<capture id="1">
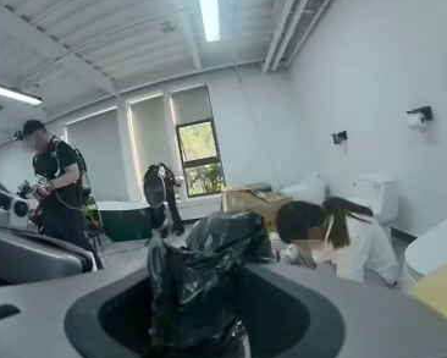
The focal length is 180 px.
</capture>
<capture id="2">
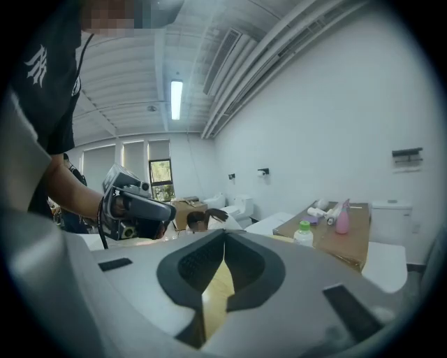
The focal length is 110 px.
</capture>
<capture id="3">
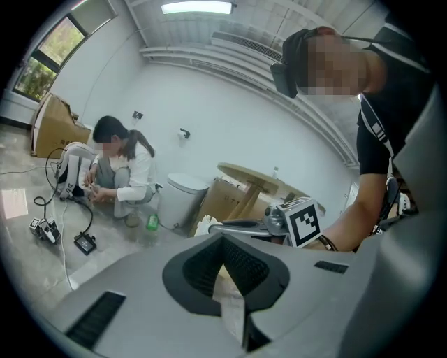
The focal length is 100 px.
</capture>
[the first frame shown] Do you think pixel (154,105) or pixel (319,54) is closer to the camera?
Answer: pixel (319,54)
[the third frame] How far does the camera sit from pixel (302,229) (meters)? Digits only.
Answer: 0.13
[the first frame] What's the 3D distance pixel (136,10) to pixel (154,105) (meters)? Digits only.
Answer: 1.67
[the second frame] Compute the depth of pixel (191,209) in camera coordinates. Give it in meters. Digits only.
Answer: 1.97
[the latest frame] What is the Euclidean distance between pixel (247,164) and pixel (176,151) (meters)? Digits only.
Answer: 1.08
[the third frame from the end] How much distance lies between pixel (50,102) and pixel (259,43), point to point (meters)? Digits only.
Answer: 3.71
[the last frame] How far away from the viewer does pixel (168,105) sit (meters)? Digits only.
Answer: 1.43
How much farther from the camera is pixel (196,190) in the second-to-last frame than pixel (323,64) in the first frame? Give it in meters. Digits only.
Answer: 1.19
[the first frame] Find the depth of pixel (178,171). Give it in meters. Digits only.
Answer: 2.96
